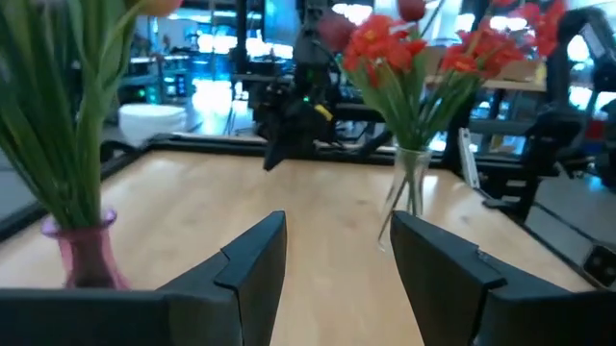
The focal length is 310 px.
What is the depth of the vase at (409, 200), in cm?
39.4
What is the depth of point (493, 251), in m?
0.451
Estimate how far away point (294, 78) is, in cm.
50.5
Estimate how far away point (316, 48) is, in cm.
47.4
